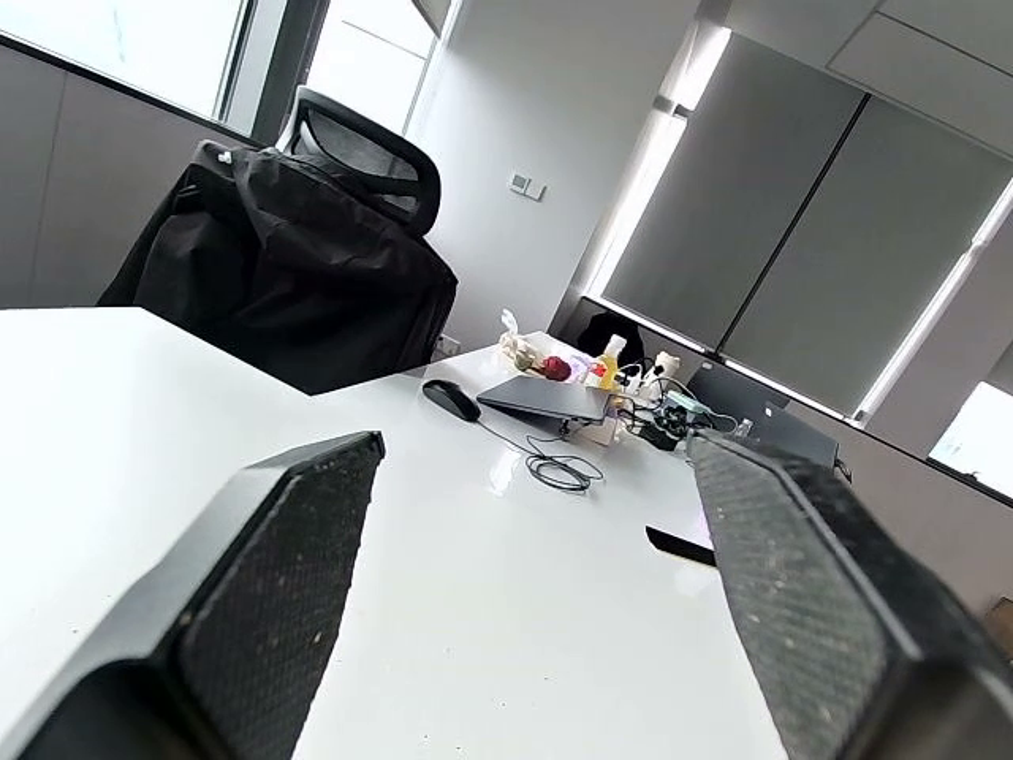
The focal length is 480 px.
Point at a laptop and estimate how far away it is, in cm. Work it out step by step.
Location: (572, 402)
Edges: (491, 389), (607, 408)
Size in pixels = √((607 - 491)² + (408 - 389)²) = 118 px
Physical size ≈ 22.9 cm
Distance = focal length · physical size / size in pixels = 480 · 22.9 / 118 = 93.2 cm
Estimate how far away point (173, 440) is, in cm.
39.9
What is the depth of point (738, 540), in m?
0.080
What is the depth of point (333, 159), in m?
0.808
